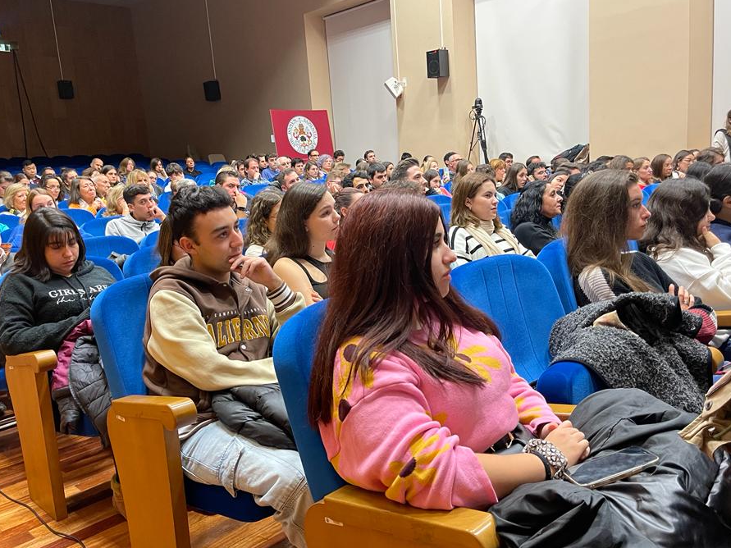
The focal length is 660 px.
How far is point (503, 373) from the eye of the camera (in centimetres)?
123

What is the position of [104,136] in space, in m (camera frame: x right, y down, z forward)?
(-5.75, -3.02, 14.55)

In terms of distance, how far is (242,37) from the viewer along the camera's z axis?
1224 centimetres

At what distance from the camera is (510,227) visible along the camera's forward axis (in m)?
3.87

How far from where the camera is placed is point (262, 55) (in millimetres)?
11976

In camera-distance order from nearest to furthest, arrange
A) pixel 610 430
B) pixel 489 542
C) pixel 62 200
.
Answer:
pixel 489 542, pixel 610 430, pixel 62 200

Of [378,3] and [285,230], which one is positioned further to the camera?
[378,3]

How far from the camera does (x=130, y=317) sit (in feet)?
5.60

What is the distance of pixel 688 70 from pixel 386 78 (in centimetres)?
468

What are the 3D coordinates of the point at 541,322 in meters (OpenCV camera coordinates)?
(0.56, 0.15, 2.09)

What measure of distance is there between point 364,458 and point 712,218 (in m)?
1.95

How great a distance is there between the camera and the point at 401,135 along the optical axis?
10.2 metres

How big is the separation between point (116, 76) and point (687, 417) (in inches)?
606

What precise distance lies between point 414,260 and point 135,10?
15474mm

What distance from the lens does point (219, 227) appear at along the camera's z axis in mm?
1710

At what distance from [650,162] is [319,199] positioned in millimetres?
5404

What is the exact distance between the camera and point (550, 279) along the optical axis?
2104 millimetres

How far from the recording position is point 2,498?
2267 mm

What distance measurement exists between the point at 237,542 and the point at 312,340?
1.02 metres

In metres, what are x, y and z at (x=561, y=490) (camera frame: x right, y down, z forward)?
(0.29, 0.32, 0.97)

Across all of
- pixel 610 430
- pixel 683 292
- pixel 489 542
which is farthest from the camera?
pixel 683 292

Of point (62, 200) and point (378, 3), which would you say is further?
point (378, 3)

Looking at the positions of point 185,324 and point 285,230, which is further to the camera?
point 285,230
